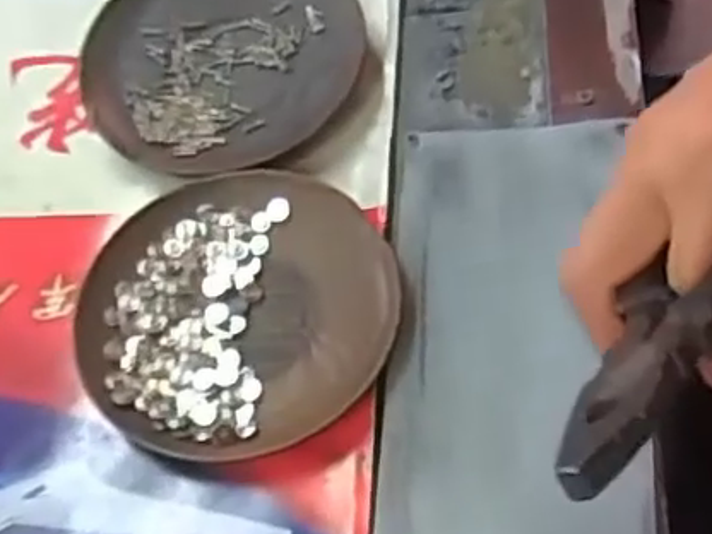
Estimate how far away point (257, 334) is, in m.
0.366
